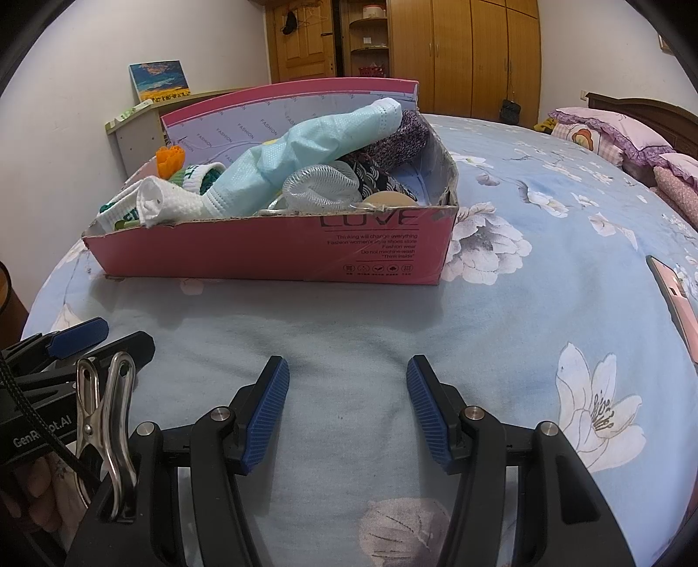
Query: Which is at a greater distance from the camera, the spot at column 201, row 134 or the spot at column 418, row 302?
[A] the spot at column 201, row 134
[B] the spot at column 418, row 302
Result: [A] the spot at column 201, row 134
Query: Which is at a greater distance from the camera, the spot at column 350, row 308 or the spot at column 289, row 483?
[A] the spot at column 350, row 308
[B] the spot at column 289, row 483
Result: [A] the spot at column 350, row 308
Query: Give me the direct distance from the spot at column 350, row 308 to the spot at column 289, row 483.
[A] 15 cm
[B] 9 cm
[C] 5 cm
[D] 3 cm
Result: [B] 9 cm
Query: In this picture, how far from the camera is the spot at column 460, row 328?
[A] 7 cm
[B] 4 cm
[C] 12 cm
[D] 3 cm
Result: [C] 12 cm
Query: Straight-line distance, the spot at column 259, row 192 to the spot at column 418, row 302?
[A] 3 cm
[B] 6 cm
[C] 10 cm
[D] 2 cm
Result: [C] 10 cm
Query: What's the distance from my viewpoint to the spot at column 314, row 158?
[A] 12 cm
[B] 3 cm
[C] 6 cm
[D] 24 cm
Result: [A] 12 cm
